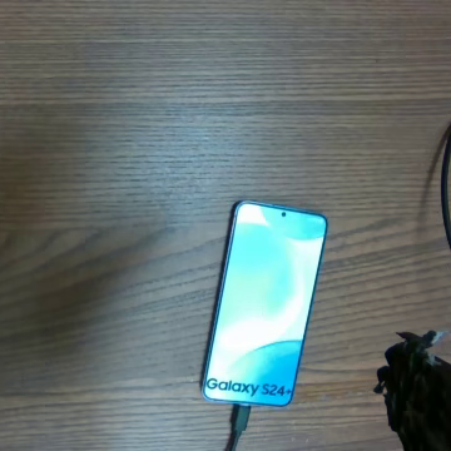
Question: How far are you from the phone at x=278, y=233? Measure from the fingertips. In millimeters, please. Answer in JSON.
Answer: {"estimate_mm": 233}

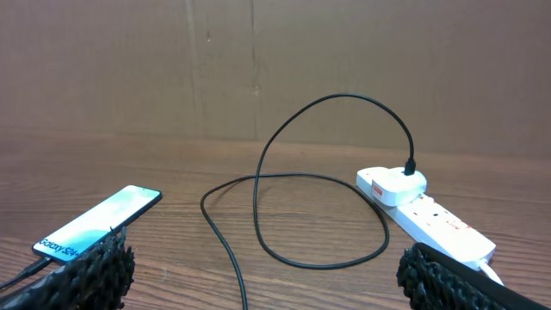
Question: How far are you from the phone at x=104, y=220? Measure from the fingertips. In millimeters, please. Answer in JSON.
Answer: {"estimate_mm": 384}

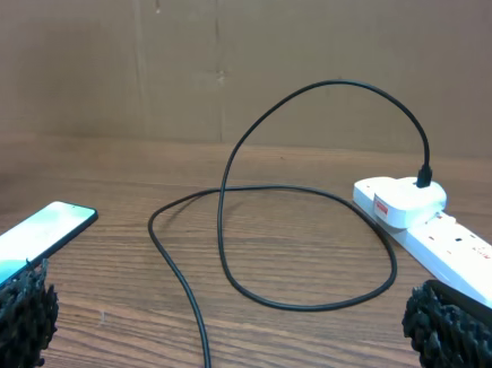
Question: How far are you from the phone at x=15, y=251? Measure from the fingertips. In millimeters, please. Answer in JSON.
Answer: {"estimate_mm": 381}

